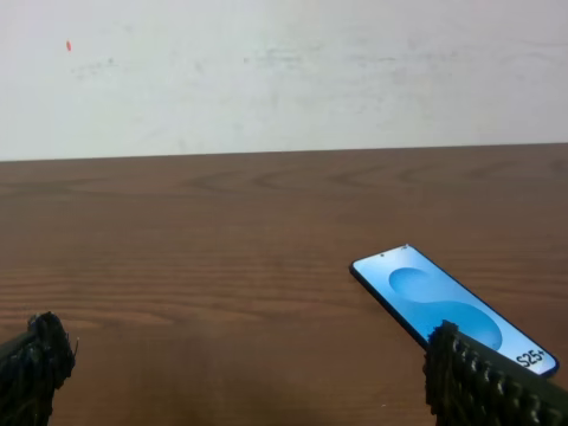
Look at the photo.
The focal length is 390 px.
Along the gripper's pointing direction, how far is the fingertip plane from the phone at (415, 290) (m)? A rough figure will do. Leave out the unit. 0.20
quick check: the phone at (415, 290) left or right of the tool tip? right
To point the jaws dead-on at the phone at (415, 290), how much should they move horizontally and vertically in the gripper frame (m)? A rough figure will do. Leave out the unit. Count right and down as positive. (0.15, 0.13)
